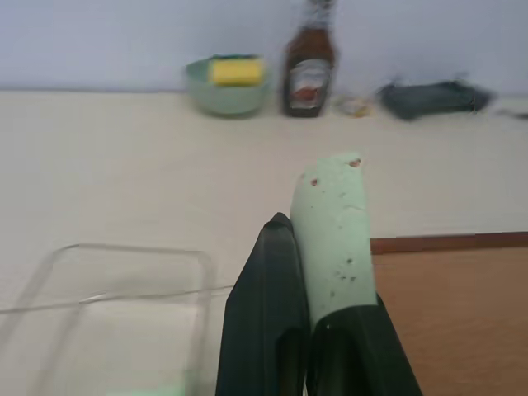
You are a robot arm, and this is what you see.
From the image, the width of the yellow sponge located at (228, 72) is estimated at 3.5cm.
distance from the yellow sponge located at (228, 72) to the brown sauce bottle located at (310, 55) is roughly 12.3cm
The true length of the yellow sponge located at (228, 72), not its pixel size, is 7.5cm.
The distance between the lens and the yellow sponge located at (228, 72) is 43.5cm.
